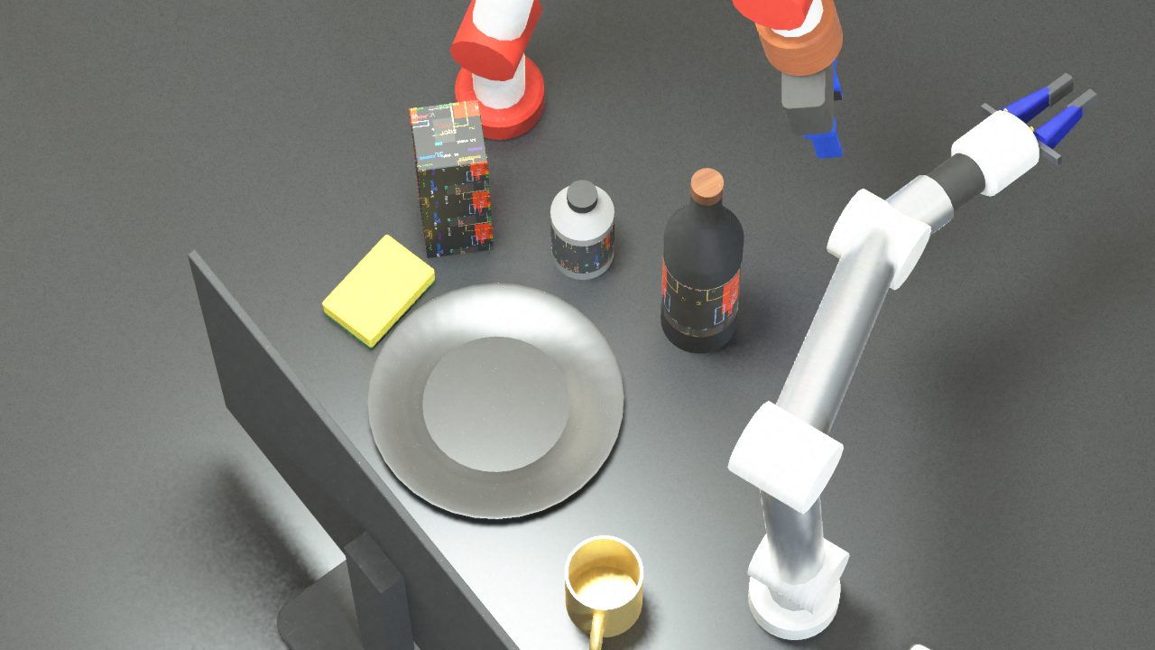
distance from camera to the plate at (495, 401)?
11.1 ft
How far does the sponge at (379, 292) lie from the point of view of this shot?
11.2 ft
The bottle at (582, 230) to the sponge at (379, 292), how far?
0.7 ft
